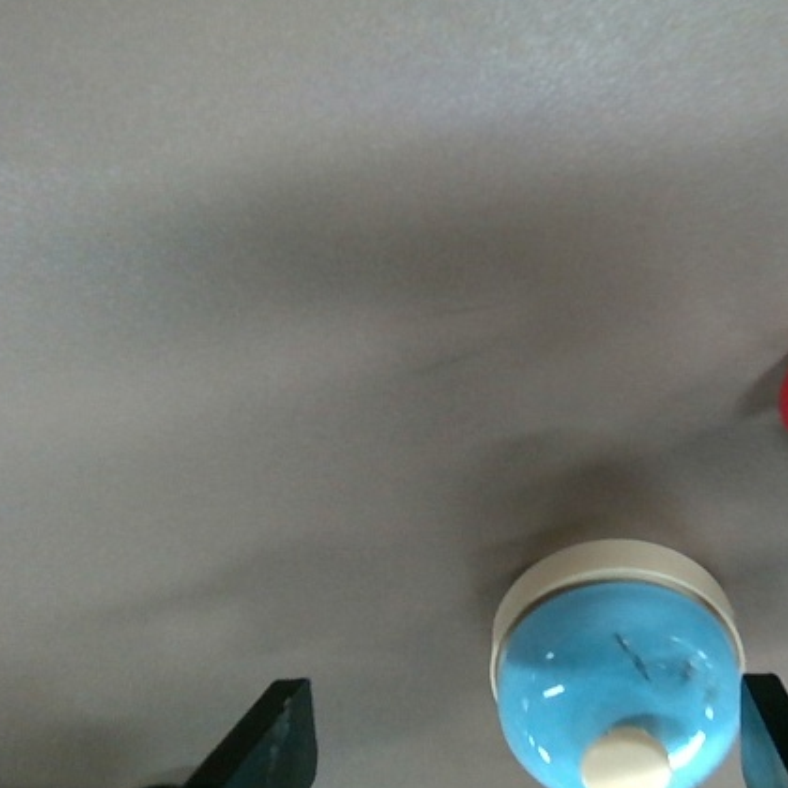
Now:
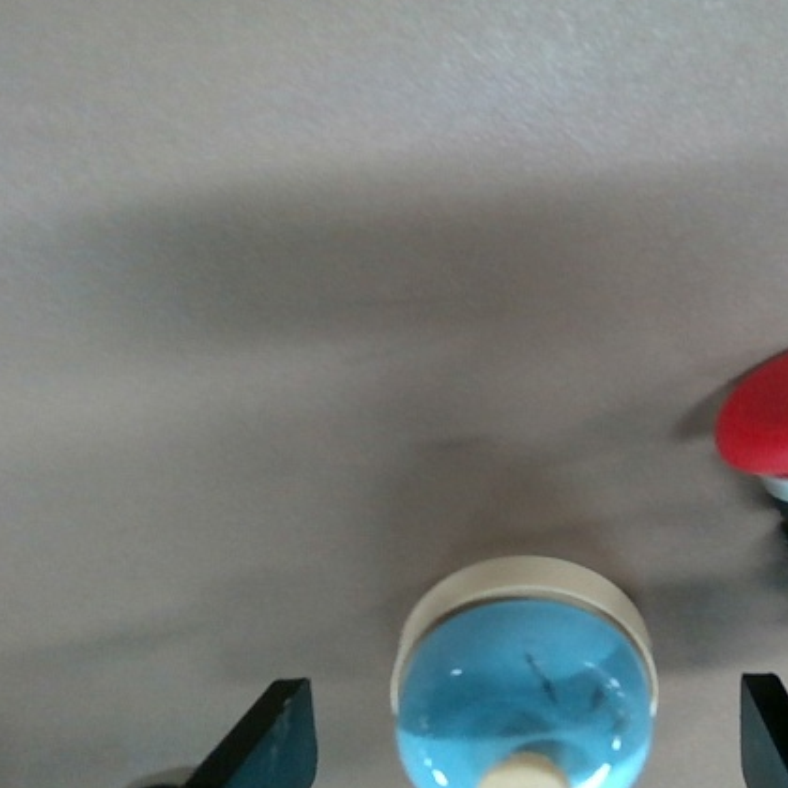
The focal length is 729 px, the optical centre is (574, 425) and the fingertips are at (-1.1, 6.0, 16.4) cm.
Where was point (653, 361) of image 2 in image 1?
[712, 339]
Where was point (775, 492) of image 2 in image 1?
out of view
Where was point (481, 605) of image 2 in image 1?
[567, 591]
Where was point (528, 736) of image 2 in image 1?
[624, 711]
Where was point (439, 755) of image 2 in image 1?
[542, 733]
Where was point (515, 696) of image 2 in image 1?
[609, 675]
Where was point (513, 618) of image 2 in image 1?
[598, 601]
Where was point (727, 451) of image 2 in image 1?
out of view
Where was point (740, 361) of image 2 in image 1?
out of view
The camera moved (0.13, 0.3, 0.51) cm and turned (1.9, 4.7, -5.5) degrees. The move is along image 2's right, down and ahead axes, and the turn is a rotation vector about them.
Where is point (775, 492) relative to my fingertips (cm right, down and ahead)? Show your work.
In image 1: out of view, so can't triangulate
Depth ~ 14.7 cm
Right of the camera = (x - centre x) * depth / focal length = (775 - 574) * 14.7 / 729 = 4.1 cm
Down from the camera = (y - centre y) * depth / focal length = (492 - 425) * 14.7 / 729 = 1.4 cm
Offset = (right, down, depth) - fingertips = (4.1, 1.4, 14.7) - (-1.1, 6.0, 16.4) = (5.2, -4.6, -1.7) cm
Between the fingers? no
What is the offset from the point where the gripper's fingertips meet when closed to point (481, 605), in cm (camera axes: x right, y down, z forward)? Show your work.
In image 1: (567, 591)
Lens distortion: small
Corrected for the turn = (567, 591) rotated by (-1.9, -4.7, 5.5) degrees = (489, 613)
Disparity in x = 489 - 481 = 8 px, too small to triangulate
Depth ~ 16.3 cm
Right of the camera = (x - centre x) * depth / focal length = (481 - 574) * 16.3 / 729 = -2.1 cm
Down from the camera = (y - centre y) * depth / focal length = (605 - 425) * 16.3 / 729 = 4.0 cm
Offset = (right, down, depth) - fingertips = (-2.1, 4.0, 16.3) - (-1.1, 6.0, 16.4) = (-1.0, -2.0, -0.1) cm
Between the fingers? no
